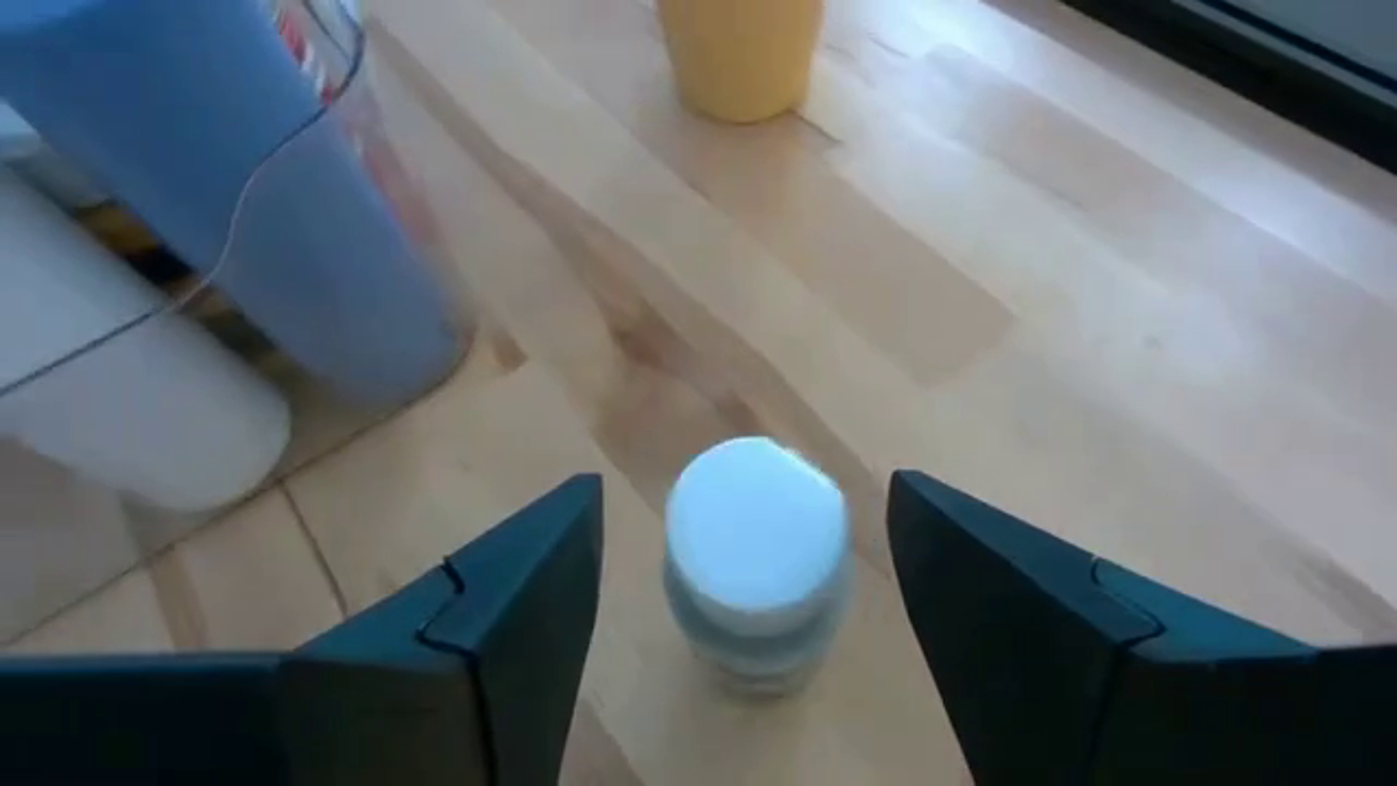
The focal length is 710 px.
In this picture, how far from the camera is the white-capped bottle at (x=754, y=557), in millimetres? 98
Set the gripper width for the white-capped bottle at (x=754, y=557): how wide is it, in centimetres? 2.7
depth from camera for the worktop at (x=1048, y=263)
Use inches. 9.4
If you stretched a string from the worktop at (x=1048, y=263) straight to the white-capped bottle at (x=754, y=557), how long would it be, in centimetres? 19.1
